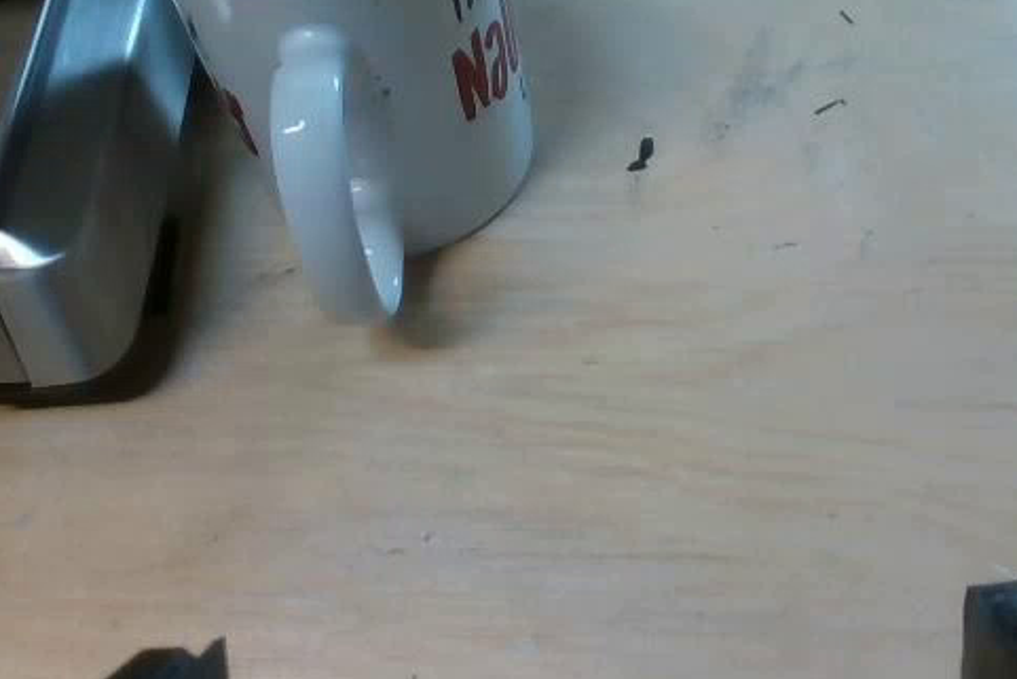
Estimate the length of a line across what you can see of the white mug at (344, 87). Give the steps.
Actual span ~ 7.5 cm
Edges: (232, 110), (521, 53)
Apparent span = sqrt((521 - 232)**2 + (110 - 53)**2) = 295 px
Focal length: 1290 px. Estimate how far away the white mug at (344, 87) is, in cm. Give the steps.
Depth = focal length * actual span / apparent span = 1290 * 7.5 / 295 = 32.8 cm
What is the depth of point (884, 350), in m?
0.324
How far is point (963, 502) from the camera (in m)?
0.299
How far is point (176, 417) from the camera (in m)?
0.340
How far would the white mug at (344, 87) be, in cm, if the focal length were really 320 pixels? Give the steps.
Depth = focal length * actual span / apparent span = 320 * 7.5 / 295 = 8.1 cm
